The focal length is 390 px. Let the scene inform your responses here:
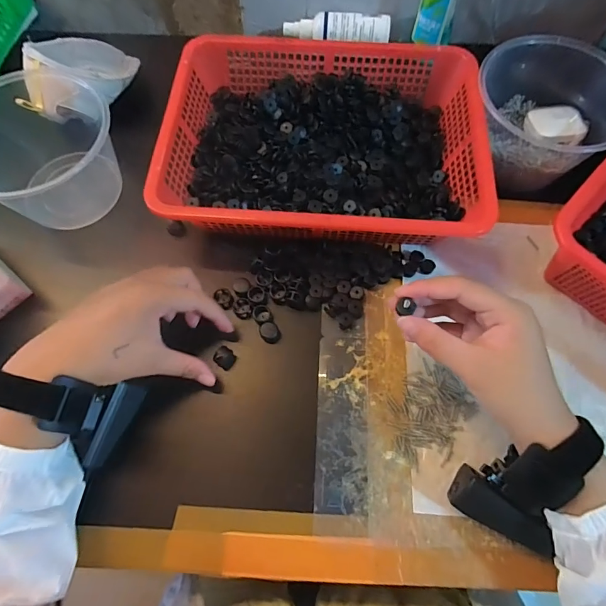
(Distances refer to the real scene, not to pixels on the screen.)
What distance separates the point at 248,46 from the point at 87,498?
449mm

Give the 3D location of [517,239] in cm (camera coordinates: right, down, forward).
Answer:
(21.9, -6.5, 40.0)

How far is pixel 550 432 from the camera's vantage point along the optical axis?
0.25m

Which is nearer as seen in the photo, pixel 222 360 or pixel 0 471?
pixel 0 471

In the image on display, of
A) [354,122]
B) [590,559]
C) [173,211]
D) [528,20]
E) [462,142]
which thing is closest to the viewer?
[590,559]

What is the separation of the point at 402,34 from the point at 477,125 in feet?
0.75

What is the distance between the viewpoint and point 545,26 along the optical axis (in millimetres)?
487

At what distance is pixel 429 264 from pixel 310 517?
9.71 inches

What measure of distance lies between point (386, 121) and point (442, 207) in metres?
0.13

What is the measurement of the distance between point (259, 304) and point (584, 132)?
363 millimetres

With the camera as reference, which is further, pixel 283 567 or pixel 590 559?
pixel 283 567

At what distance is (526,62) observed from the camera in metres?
0.38

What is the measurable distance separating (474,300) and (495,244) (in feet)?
0.55

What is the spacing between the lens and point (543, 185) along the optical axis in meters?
0.41

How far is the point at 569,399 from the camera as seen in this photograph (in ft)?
1.11

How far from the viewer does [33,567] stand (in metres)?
0.25

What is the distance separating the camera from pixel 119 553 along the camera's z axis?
0.964ft

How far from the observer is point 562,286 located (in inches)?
14.32

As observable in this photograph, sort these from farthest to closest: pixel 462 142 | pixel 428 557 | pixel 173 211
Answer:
pixel 462 142 > pixel 173 211 > pixel 428 557

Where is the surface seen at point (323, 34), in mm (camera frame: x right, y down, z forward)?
(25, -328, 480)

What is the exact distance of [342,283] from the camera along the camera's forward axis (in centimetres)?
37.3

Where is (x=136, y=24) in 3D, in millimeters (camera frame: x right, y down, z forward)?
(-258, -432, 607)

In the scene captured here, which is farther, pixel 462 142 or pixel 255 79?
pixel 255 79
